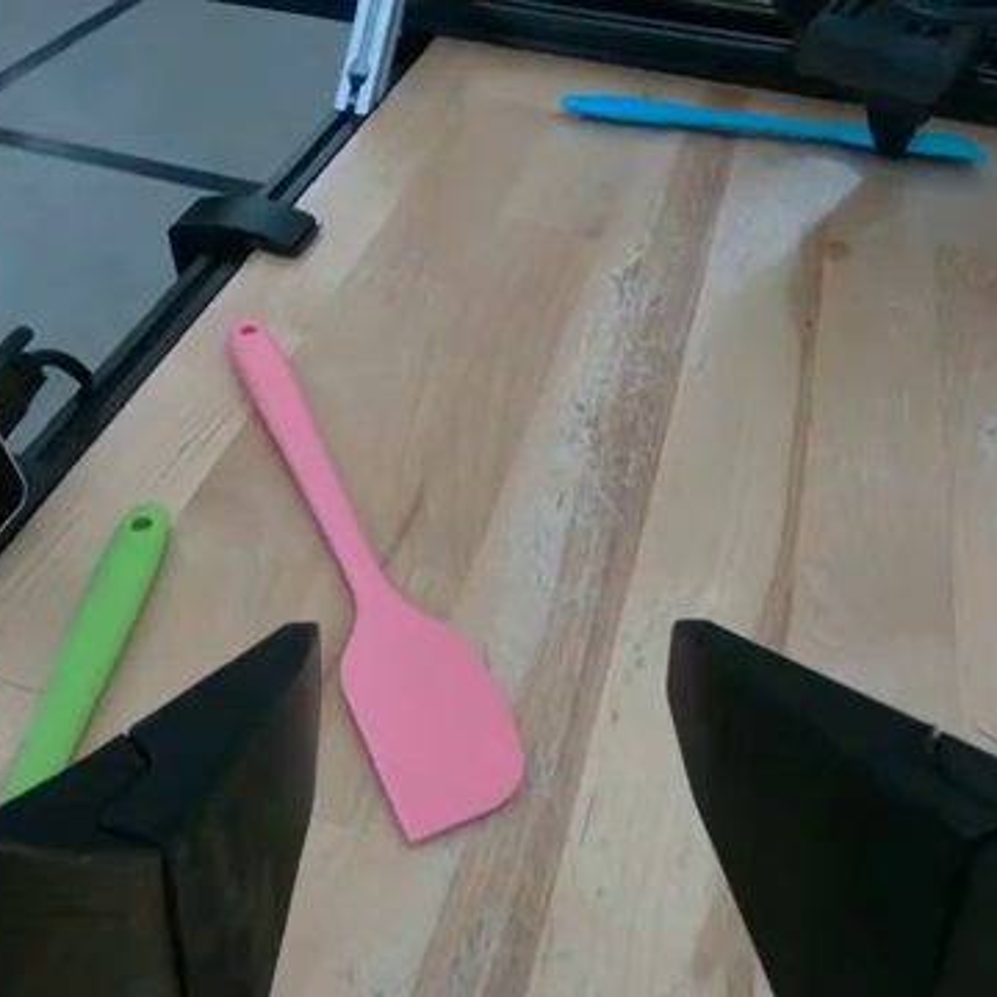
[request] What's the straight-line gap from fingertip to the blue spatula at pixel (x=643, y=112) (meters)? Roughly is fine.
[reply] I'd put it at 0.43 m.
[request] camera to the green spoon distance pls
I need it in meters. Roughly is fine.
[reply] 0.26 m or so.
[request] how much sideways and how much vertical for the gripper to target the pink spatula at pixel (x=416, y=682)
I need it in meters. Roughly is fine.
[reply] 0.01 m to the left and 0.08 m down to line up with the pink spatula at pixel (x=416, y=682).
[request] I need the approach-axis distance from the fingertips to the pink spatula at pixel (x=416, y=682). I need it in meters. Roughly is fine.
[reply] The pink spatula at pixel (x=416, y=682): 0.12 m.
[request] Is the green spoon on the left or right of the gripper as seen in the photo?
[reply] Left, judging by the image.
